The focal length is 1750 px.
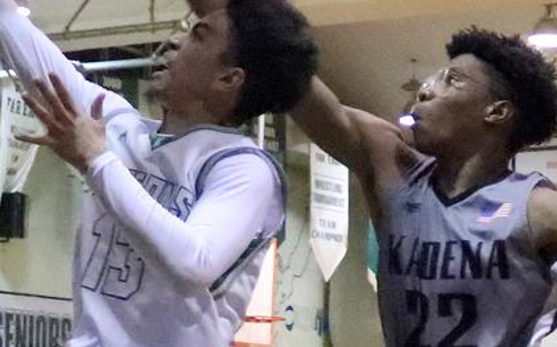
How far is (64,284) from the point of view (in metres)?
20.2

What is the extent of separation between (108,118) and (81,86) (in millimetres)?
99

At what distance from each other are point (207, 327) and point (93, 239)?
0.91ft

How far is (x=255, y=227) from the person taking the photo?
324cm

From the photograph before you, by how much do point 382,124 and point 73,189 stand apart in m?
16.7

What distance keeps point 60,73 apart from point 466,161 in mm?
893

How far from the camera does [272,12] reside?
3444 millimetres

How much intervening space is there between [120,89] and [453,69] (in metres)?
14.4

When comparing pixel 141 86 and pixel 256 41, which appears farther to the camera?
pixel 141 86

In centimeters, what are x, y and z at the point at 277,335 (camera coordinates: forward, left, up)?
(2253, 1, -208)

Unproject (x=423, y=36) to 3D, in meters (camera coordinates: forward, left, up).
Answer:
(19.38, -1.60, 1.52)

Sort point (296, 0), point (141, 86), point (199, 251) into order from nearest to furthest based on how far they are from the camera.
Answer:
point (199, 251) → point (296, 0) → point (141, 86)

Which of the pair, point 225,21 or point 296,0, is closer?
point 225,21

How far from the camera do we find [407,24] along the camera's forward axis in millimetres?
19172

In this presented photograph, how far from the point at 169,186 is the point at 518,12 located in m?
15.1

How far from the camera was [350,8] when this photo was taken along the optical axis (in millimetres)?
14612

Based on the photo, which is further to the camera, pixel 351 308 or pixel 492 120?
pixel 351 308

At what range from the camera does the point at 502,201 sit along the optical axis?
3.56 m

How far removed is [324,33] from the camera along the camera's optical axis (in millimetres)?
19437

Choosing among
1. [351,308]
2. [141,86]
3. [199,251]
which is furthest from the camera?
[351,308]

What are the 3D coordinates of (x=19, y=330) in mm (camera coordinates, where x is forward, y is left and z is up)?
(19322, 2859, -1730)

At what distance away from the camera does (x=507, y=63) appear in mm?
3663

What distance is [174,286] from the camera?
3187 mm
